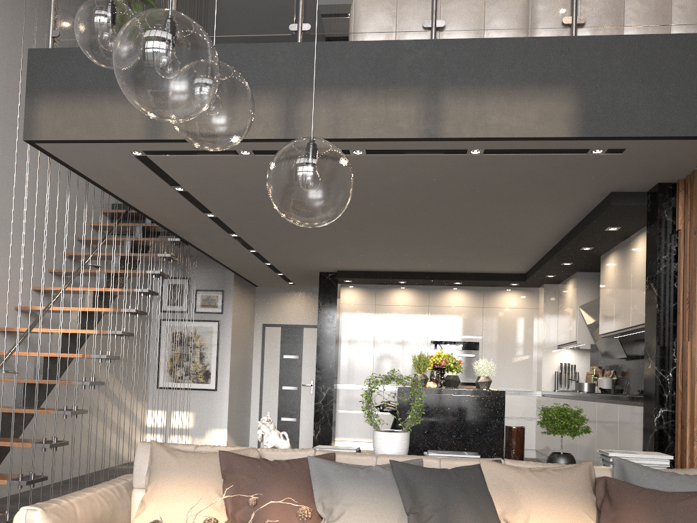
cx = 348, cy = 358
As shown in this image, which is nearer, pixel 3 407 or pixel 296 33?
pixel 3 407

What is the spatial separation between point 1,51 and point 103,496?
14.9 feet

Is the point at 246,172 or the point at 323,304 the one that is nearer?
the point at 246,172

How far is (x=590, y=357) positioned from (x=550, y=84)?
192 inches

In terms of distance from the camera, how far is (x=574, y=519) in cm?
263

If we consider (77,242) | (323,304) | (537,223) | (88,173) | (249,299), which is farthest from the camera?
(249,299)

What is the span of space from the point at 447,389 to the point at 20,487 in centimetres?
327

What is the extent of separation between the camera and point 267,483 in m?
2.77

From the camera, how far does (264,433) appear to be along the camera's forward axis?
3483 millimetres

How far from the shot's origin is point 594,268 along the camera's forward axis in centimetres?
669

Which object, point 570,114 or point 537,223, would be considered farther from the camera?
point 537,223

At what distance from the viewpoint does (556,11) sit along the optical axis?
3577 mm

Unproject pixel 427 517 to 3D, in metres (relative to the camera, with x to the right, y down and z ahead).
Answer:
(0.35, 0.70, 2.64)

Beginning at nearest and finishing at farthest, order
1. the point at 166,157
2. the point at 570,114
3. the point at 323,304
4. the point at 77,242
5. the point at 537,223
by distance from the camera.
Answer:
1. the point at 570,114
2. the point at 166,157
3. the point at 537,223
4. the point at 77,242
5. the point at 323,304

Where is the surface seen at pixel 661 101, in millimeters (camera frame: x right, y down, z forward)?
(1793, -1475, 3415)

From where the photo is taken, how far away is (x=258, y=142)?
3709 millimetres

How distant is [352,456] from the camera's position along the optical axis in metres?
3.10

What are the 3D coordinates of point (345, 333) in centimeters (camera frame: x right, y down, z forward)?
(-4, -35, 832)

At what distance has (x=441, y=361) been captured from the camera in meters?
5.48

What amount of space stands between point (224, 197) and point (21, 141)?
7.50 feet

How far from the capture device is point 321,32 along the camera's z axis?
3718 mm

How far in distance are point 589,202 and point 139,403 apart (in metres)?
6.20

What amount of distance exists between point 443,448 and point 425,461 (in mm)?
2015
